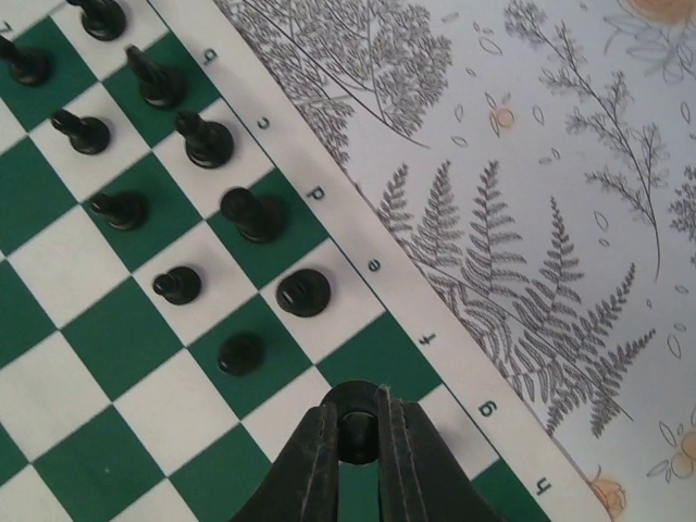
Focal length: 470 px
> From the camera's point of view, is the point at (197,119) or the point at (421,91) farther away? Use a full sentence.
Measured from the camera, the farther of the point at (421,91) and the point at (197,119) is the point at (421,91).
> From the camera, how far is the point at (290,225)? Use a full sentence.
From the lens, the point at (290,225) is about 192 mm away.
> The point at (46,472) is how far from the camera? Use a full sentence.
Seen from the camera, the point at (46,472) lies at a depth of 186 mm.
> I want to know how far the point at (486,258) is from the camera. Tell me briefly.
The point at (486,258) is at a depth of 191 mm.
> How far into the scene is the point at (649,410), counting from the camera? Use a full sentence.
The range from the camera to the point at (649,410) is 186 mm.
> How far is the point at (649,410) to the point at (197,119)? Use a full sentence.
The vector from the point at (649,410) to the point at (197,119) has a length of 209 mm.
